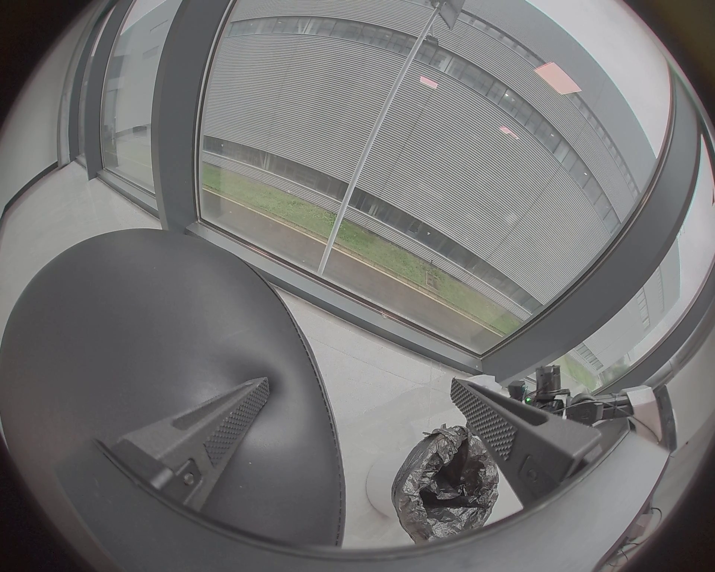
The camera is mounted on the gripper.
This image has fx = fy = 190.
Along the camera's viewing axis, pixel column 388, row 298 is 0.67 meters out.
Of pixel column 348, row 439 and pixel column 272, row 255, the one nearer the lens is pixel column 348, row 439.
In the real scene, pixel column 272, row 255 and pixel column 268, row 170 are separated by 0.29 meters, point to point.
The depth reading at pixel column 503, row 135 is 0.30 meters.
